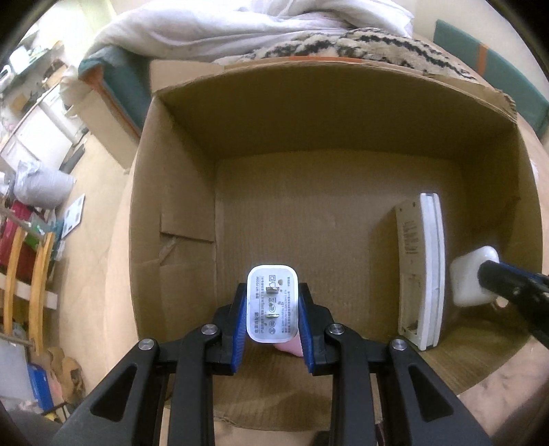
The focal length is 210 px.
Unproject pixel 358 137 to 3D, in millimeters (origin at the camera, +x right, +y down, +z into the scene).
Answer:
(71, -79, 152)

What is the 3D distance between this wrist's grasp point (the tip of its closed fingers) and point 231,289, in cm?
6.0

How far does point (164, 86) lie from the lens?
91 mm

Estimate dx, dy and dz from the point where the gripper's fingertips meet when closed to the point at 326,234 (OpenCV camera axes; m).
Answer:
(0.046, -0.034, 0.043)

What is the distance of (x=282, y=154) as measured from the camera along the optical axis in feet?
0.603

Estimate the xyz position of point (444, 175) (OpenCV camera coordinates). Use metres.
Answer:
(0.182, -0.062, 0.162)

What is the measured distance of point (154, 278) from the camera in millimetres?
98

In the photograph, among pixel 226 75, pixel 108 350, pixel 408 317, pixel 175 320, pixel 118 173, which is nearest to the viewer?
pixel 226 75

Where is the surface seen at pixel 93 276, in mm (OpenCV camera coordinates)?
(-876, 210, 746)

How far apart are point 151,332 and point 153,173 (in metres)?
0.084

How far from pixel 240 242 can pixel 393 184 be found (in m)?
0.151

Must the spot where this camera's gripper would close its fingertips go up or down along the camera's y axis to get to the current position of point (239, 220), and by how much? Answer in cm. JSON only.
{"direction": "up", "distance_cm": 4.7}

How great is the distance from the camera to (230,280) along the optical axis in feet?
0.587

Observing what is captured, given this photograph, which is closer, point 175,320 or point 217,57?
point 175,320

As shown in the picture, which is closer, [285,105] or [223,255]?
[285,105]

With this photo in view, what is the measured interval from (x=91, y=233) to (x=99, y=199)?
0.228 metres

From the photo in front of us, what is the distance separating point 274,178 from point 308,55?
0.207 meters

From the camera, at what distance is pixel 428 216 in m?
0.122

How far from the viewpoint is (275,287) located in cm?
10.7

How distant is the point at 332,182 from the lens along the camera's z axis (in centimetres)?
17.7

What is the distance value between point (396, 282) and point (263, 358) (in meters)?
0.130

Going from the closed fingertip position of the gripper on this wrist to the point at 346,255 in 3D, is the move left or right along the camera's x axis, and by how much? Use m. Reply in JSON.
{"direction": "right", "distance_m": 0.062}

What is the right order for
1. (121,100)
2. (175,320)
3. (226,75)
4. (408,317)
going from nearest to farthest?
(226,75) < (175,320) < (408,317) < (121,100)

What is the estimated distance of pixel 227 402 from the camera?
0.089 metres

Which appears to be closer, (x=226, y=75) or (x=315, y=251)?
(x=226, y=75)

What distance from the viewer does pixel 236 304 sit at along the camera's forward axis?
3.79 inches

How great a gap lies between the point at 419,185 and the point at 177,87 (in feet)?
0.700
